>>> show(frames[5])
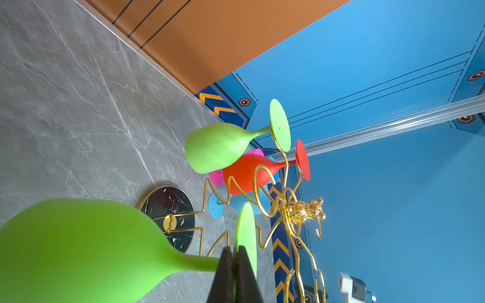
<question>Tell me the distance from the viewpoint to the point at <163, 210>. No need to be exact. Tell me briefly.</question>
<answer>Somewhere near 39 cm.</answer>
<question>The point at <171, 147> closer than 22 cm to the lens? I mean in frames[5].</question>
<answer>nope</answer>
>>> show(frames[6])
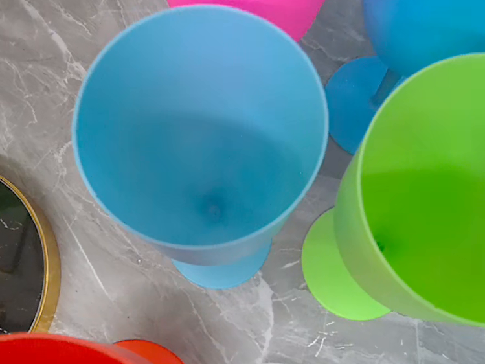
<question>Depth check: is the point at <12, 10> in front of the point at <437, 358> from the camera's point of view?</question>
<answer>nope</answer>
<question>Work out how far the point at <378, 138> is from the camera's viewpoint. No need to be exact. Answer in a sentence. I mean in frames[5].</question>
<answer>It's roughly 85 cm from the lens.</answer>
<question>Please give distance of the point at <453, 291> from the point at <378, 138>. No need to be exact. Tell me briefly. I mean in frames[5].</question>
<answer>~52 cm</answer>
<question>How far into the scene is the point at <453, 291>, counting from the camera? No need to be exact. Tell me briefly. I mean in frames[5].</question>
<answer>Around 59 cm.</answer>
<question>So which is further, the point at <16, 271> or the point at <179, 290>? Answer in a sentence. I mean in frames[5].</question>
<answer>The point at <179, 290>, it's more distant.</answer>
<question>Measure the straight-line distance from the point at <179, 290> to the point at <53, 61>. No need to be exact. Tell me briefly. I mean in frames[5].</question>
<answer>Approximately 48 cm.</answer>
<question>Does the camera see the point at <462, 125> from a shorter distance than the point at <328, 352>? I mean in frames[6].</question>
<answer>yep</answer>
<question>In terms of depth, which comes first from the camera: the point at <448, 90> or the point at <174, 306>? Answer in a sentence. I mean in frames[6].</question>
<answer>That's the point at <448, 90>.</answer>
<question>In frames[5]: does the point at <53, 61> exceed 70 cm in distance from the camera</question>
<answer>nope</answer>
